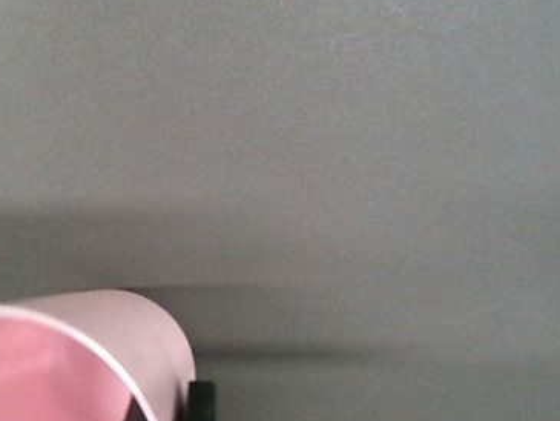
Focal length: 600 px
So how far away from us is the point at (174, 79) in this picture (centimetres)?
19.0cm.

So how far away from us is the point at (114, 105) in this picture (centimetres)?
18.9cm.

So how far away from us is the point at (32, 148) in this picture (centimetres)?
18.8cm.

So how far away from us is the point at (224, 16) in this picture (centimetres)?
18.8cm.

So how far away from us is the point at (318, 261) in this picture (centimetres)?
20.7cm.

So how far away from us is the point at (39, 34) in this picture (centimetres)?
18.2cm.

